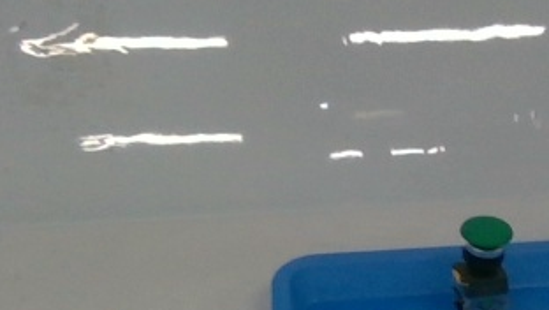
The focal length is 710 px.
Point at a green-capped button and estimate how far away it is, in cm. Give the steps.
Pixel: (486, 233)
Endpoints: (461, 233), (512, 233)
Apparent size = 512 - 461 = 51 px
Real size ≈ 3.8 cm
Depth = focal length * real size / apparent size = 710 * 3.8 / 51 = 52.9 cm
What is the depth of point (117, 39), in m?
0.665
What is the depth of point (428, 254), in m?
0.569
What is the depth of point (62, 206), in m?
0.675
